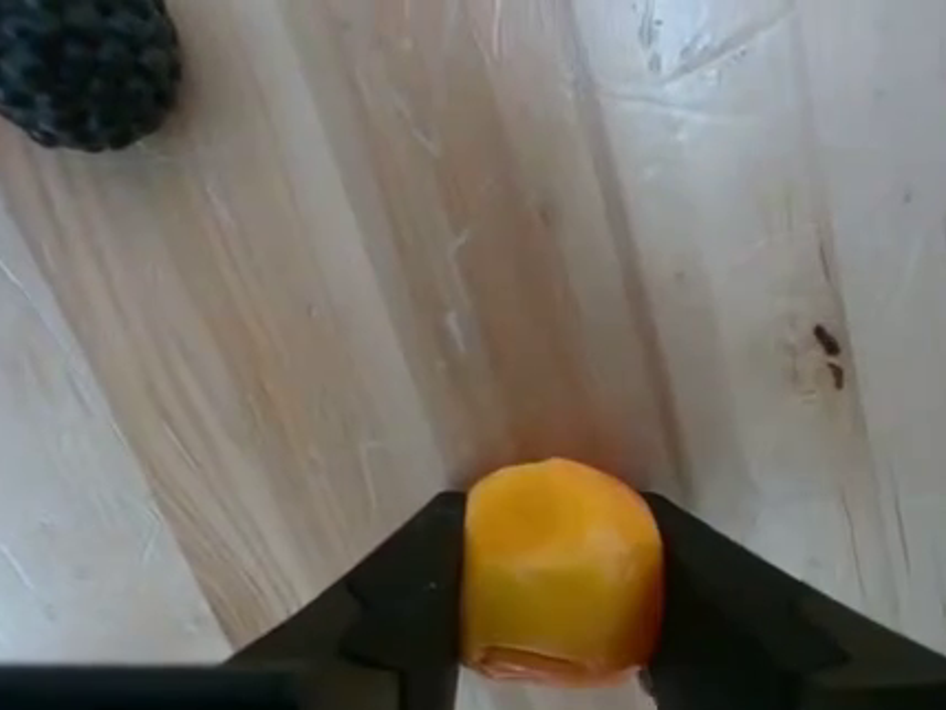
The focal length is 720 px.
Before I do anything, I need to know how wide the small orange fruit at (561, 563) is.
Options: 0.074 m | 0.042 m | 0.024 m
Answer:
0.024 m
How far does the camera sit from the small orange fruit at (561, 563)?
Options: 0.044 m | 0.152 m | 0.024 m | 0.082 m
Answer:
0.082 m
